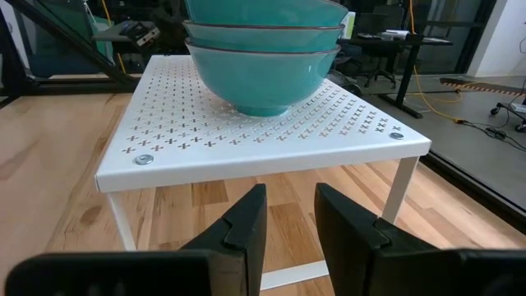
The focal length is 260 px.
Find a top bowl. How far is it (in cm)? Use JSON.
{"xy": [255, 12], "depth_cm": 15.2}
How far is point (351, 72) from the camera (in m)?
3.51
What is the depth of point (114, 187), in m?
0.14
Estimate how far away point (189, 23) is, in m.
0.17
